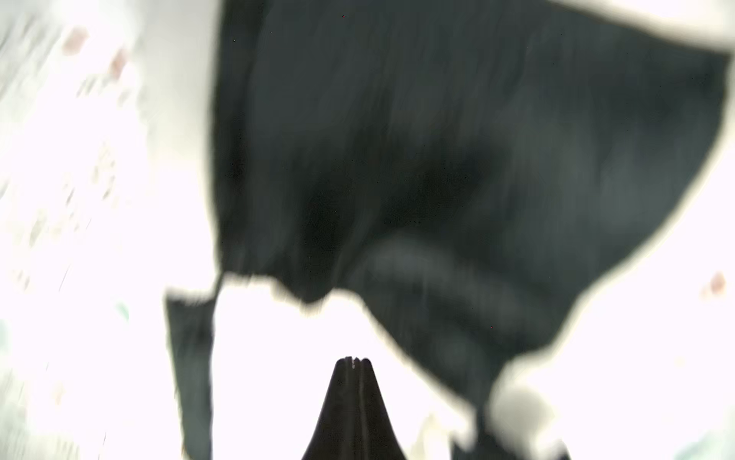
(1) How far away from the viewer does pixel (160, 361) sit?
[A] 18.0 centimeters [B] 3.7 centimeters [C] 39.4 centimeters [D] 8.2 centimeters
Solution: A
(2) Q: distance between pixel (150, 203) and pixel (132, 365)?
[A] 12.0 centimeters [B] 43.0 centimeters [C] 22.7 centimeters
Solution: A
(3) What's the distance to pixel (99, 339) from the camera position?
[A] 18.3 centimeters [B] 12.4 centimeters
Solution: A
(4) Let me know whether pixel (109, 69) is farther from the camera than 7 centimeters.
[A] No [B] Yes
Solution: B
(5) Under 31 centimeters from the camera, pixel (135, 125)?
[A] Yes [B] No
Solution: A
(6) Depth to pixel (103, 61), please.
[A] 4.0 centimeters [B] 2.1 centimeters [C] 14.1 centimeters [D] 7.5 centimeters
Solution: C
